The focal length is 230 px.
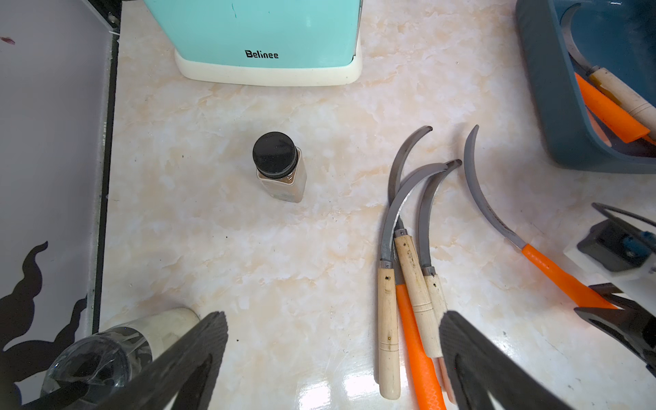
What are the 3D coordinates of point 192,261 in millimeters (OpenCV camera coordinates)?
(-175, 78, 291)

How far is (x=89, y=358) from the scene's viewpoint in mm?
168

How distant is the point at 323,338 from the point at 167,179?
0.284m

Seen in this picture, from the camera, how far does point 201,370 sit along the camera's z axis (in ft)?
0.279

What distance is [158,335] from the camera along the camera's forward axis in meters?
0.207

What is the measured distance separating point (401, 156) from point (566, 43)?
1.200 feet

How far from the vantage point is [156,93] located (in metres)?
0.347

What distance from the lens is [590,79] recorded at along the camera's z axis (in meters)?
0.374

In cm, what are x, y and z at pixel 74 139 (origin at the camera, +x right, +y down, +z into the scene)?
(-36.6, -7.6, 32.7)

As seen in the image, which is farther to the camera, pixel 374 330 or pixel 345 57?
pixel 345 57

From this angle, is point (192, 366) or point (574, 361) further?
point (574, 361)

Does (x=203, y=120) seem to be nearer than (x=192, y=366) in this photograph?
No

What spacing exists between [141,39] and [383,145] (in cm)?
41.7

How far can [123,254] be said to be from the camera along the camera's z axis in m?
0.289

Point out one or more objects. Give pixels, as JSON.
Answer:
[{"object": "clear glass", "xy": [107, 355]}]

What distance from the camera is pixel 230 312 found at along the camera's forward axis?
27.8 cm

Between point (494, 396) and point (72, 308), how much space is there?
0.449 metres

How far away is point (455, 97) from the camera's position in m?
0.366
